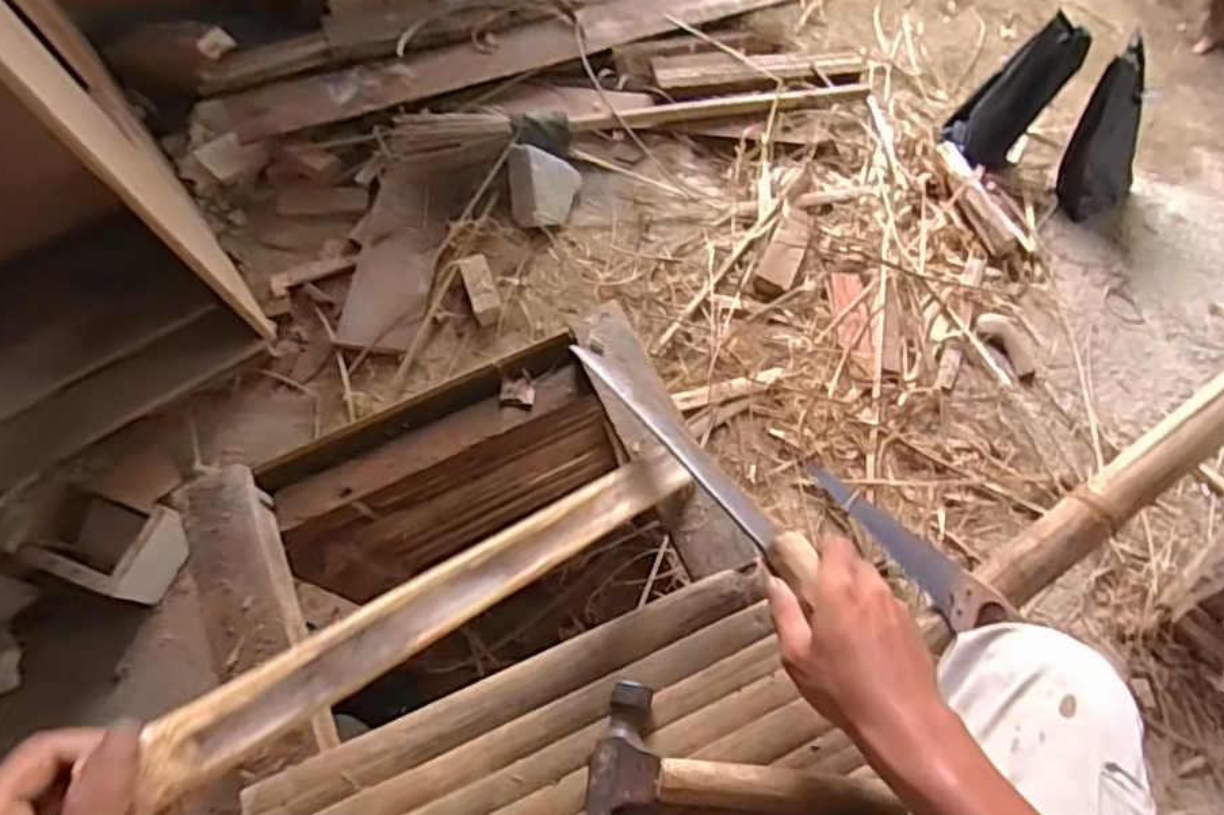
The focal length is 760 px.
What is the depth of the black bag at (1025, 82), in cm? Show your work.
Edges: (1083, 26), (967, 162)
Real span: about 32.4 cm
Apparent span = sqrt((1083 - 967)^2 + (162 - 26)^2) = 179 px
Depth = focal length * real span / apparent span = 760 * 32.4 / 179 = 137.6 cm
